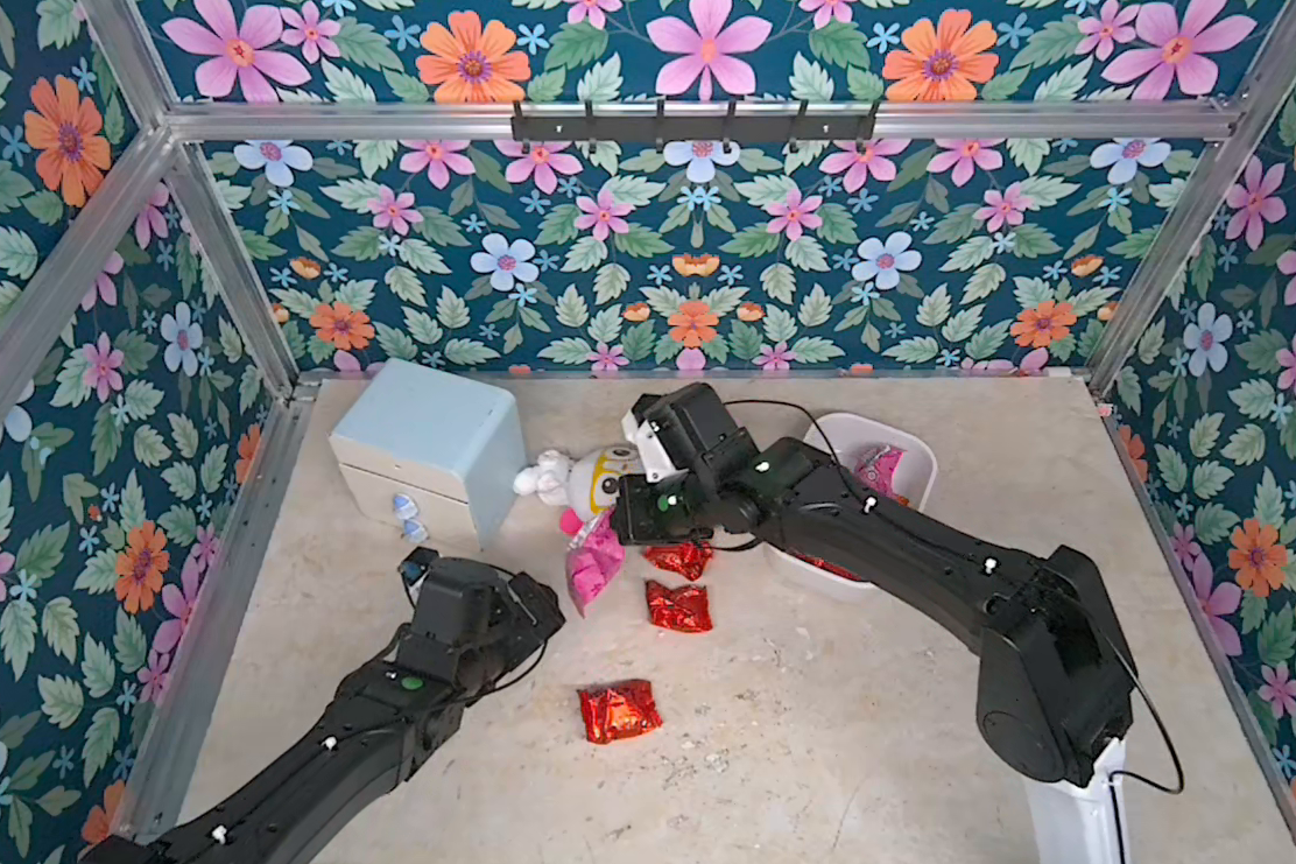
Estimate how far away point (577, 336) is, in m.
1.22
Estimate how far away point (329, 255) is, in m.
1.11
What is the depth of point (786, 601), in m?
1.00
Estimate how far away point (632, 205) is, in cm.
105.6
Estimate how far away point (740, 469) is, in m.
0.72
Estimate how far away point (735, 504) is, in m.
0.67
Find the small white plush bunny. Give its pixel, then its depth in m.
(546, 477), 1.057 m
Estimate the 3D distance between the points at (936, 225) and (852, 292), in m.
0.14
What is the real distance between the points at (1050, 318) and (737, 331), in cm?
43.5
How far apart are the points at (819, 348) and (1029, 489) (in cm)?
34.0
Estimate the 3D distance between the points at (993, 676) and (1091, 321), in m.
0.85
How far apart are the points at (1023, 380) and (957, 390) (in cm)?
9.8
